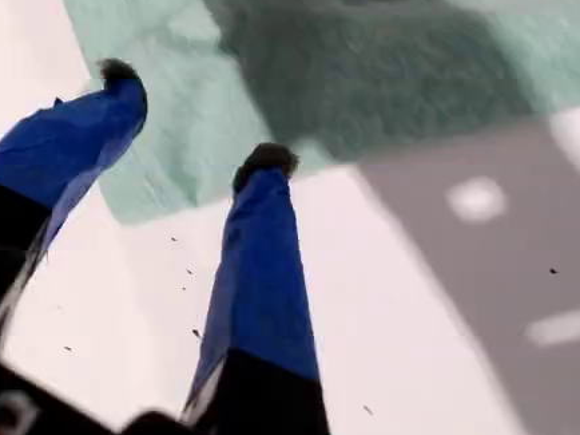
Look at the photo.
### What's the distance from my viewpoint to the spot at (520, 364)?
A) 33.2 centimetres B) 19.4 centimetres
B

### Estimate depth: the spot at (393, 194).
A) 31.7 centimetres B) 18.9 centimetres C) 11.3 centimetres
B

### please estimate depth for the spot at (404, 228)
A) 19.2 centimetres B) 28.2 centimetres
A

### i need the depth for the spot at (460, 368)
A) 13.4 centimetres B) 20.2 centimetres
B

